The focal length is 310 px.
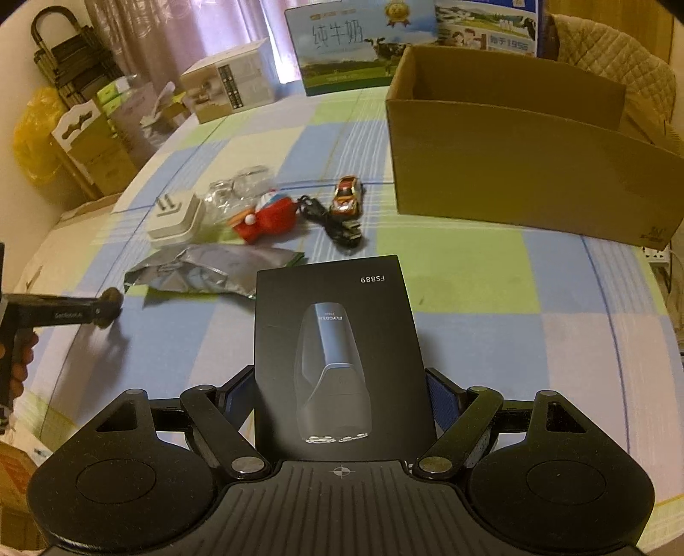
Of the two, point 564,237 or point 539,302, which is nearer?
point 539,302

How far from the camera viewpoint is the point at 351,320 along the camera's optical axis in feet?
0.434

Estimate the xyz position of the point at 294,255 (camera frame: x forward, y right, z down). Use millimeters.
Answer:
(297, -43, -39)

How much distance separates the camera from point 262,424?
113 mm

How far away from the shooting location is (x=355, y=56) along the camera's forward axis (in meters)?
0.477

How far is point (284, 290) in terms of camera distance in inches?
5.66

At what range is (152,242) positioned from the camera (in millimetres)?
305

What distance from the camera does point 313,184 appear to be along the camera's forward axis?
373 millimetres

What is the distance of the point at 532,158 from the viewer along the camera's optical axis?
0.705ft

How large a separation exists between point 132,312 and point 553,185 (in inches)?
17.70

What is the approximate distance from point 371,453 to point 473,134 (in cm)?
23.6

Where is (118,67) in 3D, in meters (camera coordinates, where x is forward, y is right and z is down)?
(1.177, -1.317, -1.359)

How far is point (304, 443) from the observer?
0.354 feet

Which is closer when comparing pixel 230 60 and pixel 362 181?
pixel 362 181

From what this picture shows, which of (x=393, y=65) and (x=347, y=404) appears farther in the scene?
(x=393, y=65)

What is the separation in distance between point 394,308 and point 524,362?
14.3 centimetres

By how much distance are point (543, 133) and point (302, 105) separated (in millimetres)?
473
